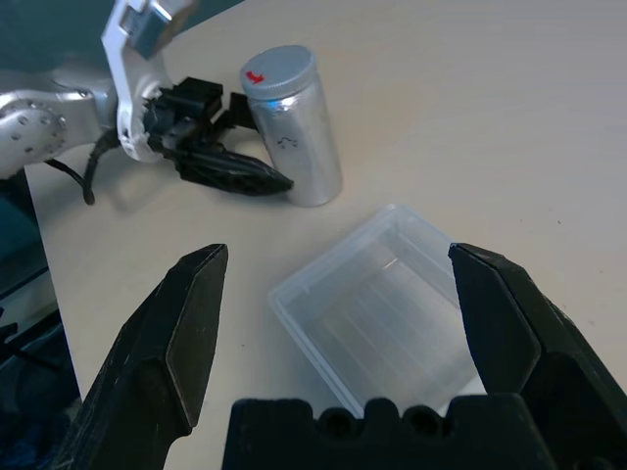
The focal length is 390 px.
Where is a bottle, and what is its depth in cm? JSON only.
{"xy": [295, 128], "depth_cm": 25.6}
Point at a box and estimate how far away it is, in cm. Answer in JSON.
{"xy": [377, 313], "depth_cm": 24.1}
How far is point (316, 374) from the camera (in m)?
0.223
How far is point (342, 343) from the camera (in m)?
0.232
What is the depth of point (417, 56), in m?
0.429
